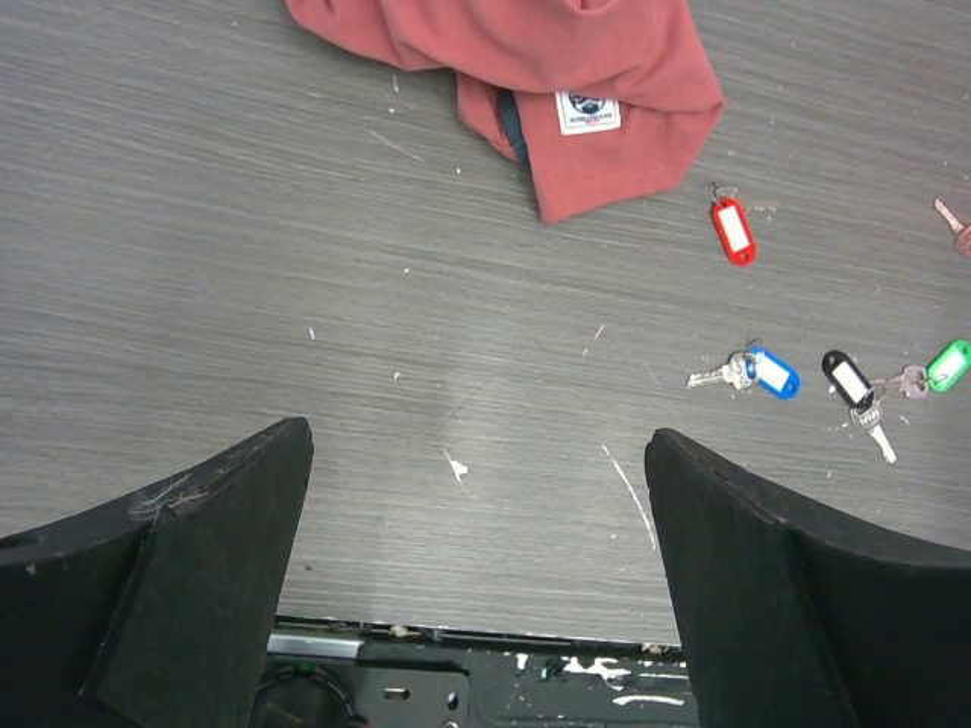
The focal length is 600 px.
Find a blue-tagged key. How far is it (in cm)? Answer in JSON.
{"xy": [777, 378], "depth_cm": 41.4}
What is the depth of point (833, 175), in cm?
43.3
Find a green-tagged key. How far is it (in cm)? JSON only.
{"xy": [942, 367], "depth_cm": 44.1}
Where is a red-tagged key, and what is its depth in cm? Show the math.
Location: (730, 220)
Opposite edges: (718, 188), (745, 265)
Size in pixels = √((745 − 718)² + (265 − 188)²) = 82 px
Actual size ≈ 5.7 cm
Depth = focal length × actual size ÷ size in pixels = 600 × 5.7 ÷ 82 = 41.7 cm
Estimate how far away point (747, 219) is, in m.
0.417
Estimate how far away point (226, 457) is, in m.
0.114
